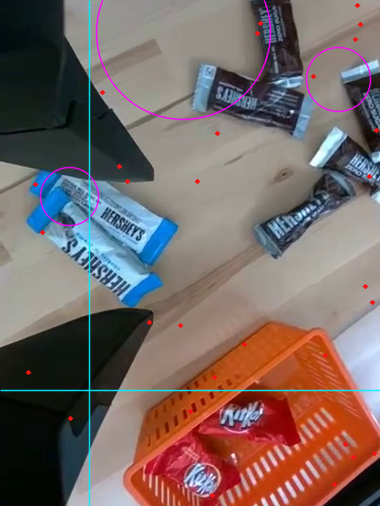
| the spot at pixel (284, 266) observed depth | 27 centimeters |
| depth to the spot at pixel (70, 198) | 22 centimeters |
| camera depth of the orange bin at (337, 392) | 26 centimeters |
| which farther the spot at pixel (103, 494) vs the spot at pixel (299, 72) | The spot at pixel (103, 494) |
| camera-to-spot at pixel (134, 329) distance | 9 centimeters |
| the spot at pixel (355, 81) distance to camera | 25 centimeters |
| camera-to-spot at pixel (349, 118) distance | 26 centimeters |
